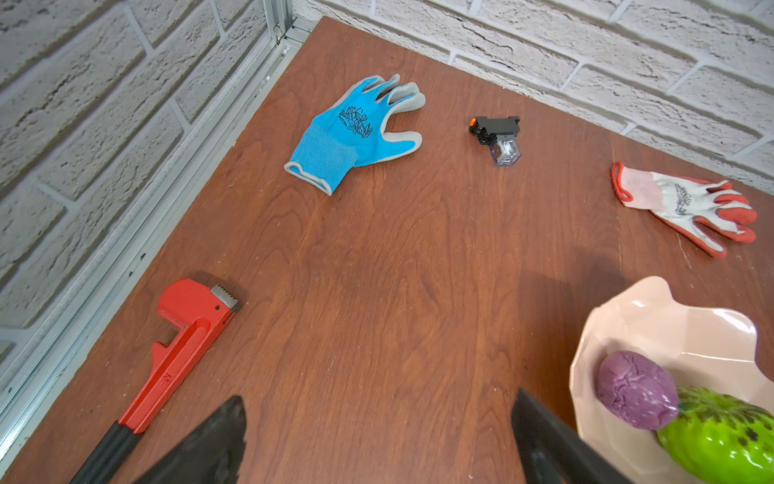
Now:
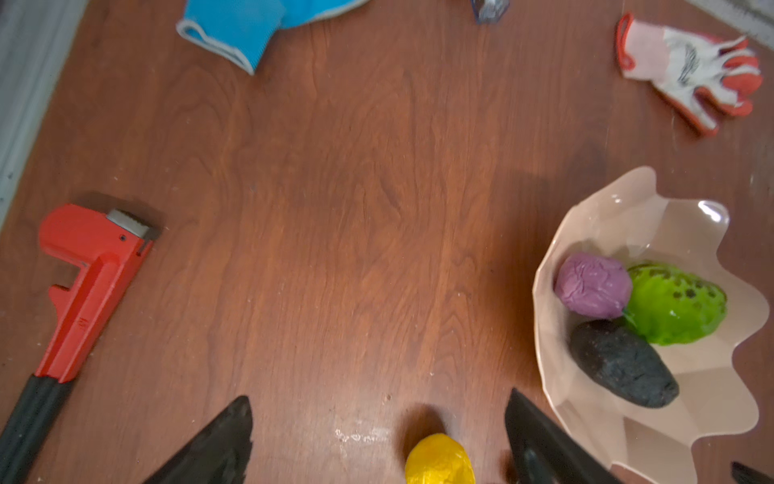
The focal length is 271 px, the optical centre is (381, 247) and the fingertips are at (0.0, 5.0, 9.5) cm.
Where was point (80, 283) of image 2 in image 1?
[177, 342]
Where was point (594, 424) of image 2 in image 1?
out of view
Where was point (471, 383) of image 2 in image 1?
out of view
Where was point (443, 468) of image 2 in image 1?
out of view
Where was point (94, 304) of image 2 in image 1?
[180, 362]
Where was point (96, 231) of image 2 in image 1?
[200, 300]
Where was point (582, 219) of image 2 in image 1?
[607, 320]
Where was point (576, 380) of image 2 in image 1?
out of view
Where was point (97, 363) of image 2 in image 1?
[164, 419]
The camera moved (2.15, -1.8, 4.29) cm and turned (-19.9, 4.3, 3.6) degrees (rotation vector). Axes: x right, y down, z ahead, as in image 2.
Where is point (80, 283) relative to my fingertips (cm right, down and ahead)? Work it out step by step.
Match in image 1: (177, 342)
Lens distortion: small
With the camera's turn undone = (177, 342) rotated by (19.9, -4.3, -3.6) degrees = (162, 260)
Disparity in x = 162 - 80 = 82 px
Pixels from centre = 162 - 381 = -219 px
Depth = (focal length * move right - pixels from centre * move ahead) / disparity = (271 * 2.15 - (-219) * 4.29) / 82 = (582.65 - (-939.51)) / 82 = 1522.16 / 82 = 18.6 cm
Right of the camera ~ -20.7 cm
Down from the camera ~ 2.3 cm
From the fingertips = (right, down, depth) - fingertips = (-20.7, 2.3, 18.6) - (0.0, 5.0, 9.5) = (-20.7, -2.7, 9.1) cm
If I closed now, would that point be between the fingertips? no
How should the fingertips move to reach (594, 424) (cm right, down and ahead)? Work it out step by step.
Match in image 1: out of view, so can't triangulate
Depth ~ 24.4 cm
Right of the camera ~ 19.2 cm
Down from the camera ~ 14.9 cm
From the fingertips = (right, down, depth) - fingertips = (19.2, 14.9, 24.4) - (0.0, 5.0, 9.5) = (19.2, 9.9, 14.9) cm
If I closed now, would that point be between the fingertips? no
